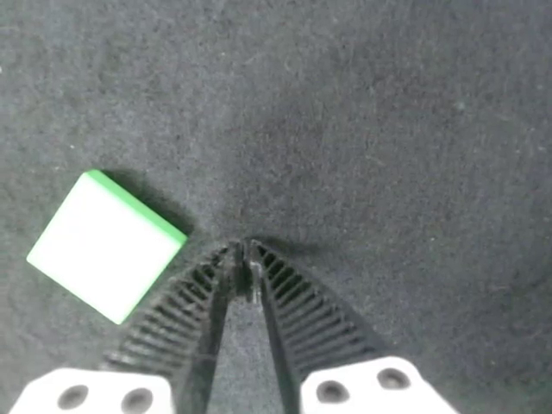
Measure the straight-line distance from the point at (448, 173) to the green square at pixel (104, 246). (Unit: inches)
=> The actual distance between the point at (448, 173) and the green square at pixel (104, 246) is close to 4 inches.
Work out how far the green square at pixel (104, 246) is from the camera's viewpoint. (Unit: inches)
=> Seen from the camera, the green square at pixel (104, 246) lies at a depth of 5 inches.
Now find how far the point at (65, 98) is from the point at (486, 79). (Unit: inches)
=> The distance separating the point at (486, 79) and the point at (65, 98) is roughly 5 inches.
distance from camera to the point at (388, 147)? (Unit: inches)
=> The estimated depth of the point at (388, 147) from the camera is 5 inches.
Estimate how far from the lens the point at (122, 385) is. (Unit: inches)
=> The range from the camera to the point at (122, 385) is 3 inches.
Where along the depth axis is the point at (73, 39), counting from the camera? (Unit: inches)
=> Along the camera's viewing axis, the point at (73, 39) is 5 inches out.
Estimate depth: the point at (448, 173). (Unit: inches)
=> The picture puts the point at (448, 173) at a depth of 5 inches.
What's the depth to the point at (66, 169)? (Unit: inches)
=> Relative to the camera, the point at (66, 169) sits at a depth of 5 inches.
